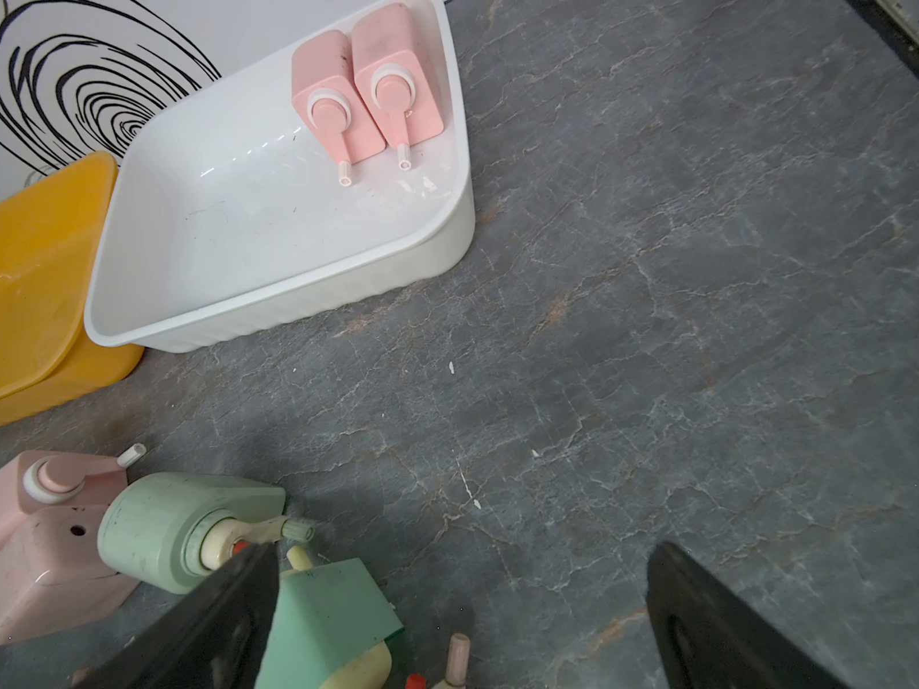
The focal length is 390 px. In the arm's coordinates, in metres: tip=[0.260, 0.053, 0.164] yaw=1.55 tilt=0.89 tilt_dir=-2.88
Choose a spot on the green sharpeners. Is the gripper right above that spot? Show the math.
Green sharpeners: pixel (327, 614)
Where the gripper would land: (547, 530)
Offset right in the picture ≈ -0.103 m
Offset up in the picture ≈ -0.035 m
Picture right, in the arm's axes = (cos(yaw), sin(yaw)) = (cos(1.55), sin(1.55)) = (0.021, 1.000)
Picture up, in the arm's axes = (-sin(yaw), cos(yaw)) = (-1.000, 0.021)
Move = offset right × picture right + offset up × picture up = -0.103 × (0.021, 1.000) + (-0.035) × (-1.000, 0.021) = (0.033, -0.104) m
Target = tip + move = (0.260, 0.053) + (0.033, -0.104) = (0.293, -0.051) m
Length of the move = √(0.033² + (-0.104)²) = 0.109 m
Lined up (within 0.02 m)? 0.109 ≥ 0.02, so no
